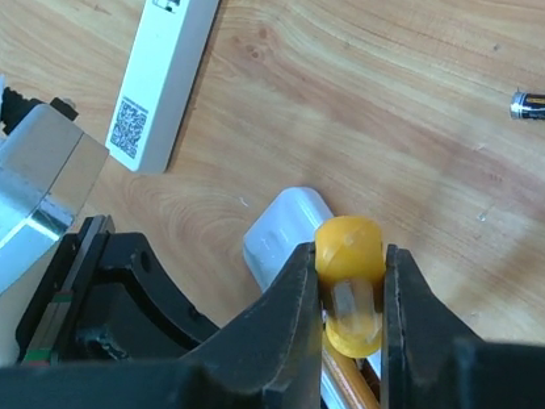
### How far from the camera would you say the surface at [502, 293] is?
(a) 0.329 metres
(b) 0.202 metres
(b) 0.202 metres

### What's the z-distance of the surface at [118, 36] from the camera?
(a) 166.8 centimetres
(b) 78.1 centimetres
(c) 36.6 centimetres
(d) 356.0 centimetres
(c) 36.6 centimetres

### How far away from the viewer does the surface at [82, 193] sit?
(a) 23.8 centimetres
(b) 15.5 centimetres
(b) 15.5 centimetres

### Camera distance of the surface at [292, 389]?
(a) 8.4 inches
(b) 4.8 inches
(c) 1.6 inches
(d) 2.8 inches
(d) 2.8 inches

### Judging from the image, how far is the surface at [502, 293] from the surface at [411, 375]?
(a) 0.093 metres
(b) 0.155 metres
(b) 0.155 metres

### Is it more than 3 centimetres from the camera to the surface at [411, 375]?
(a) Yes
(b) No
(a) Yes

